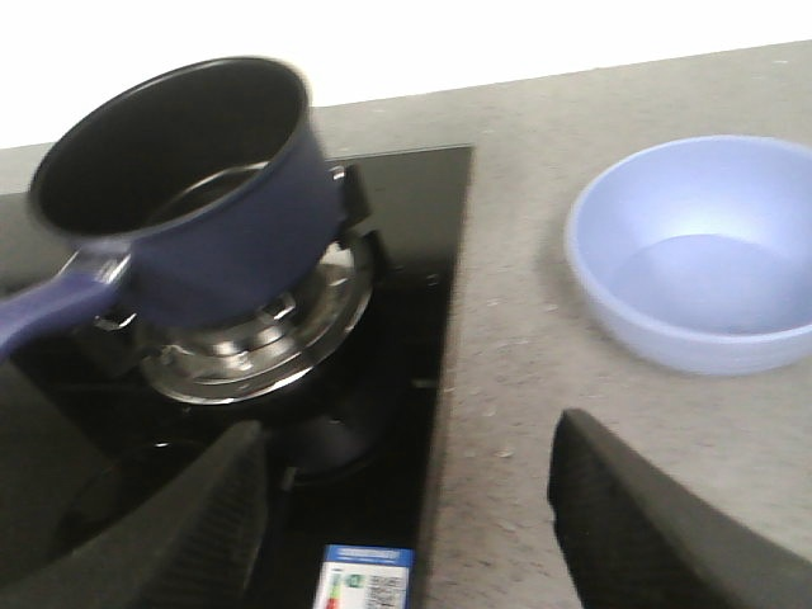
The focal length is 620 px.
side shift to align with the light-blue bowl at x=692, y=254: right by 18 centimetres
